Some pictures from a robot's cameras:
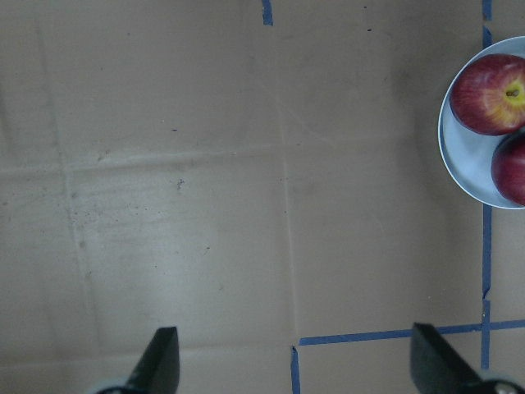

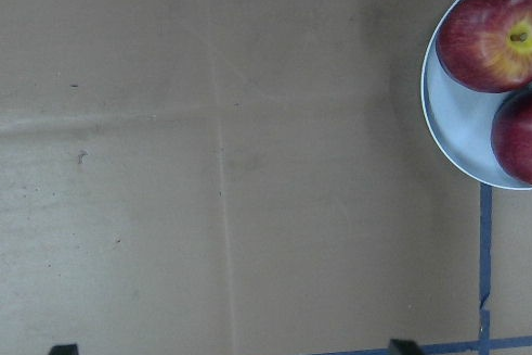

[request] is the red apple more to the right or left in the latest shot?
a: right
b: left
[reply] a
